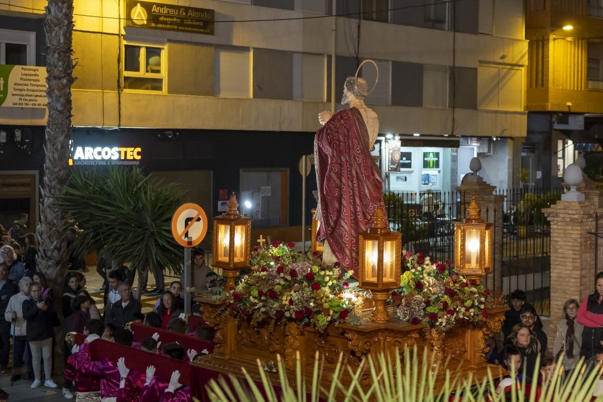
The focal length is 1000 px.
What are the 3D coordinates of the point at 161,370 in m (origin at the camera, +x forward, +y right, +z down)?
(9.68, -1.34, 1.62)

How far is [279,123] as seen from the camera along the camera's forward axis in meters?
30.1

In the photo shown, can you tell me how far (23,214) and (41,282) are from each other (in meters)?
11.5

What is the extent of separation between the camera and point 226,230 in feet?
32.8

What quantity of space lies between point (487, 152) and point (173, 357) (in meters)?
28.4

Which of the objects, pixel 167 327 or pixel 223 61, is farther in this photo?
pixel 223 61

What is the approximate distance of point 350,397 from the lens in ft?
9.02

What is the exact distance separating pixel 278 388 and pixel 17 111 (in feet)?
58.5

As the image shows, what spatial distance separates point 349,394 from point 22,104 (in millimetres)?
23131

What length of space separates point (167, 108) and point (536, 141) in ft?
57.8

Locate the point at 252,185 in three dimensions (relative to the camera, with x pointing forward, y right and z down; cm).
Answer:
(3055, -149, -48)

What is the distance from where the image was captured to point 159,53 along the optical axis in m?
27.5

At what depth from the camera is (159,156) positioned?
28.1 m

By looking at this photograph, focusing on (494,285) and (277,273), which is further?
(494,285)

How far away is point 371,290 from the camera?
8.07 metres

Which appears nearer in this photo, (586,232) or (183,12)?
(586,232)

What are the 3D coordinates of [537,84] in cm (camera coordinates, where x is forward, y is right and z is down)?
(3791, 904, -445)

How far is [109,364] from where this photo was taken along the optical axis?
10239 millimetres

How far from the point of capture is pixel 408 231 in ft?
61.3

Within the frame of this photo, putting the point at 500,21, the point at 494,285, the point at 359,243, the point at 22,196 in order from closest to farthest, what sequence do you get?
the point at 359,243 < the point at 494,285 < the point at 22,196 < the point at 500,21

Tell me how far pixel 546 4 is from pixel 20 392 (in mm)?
28125

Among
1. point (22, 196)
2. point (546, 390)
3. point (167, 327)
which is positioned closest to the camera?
point (546, 390)

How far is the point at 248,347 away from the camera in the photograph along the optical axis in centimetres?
959
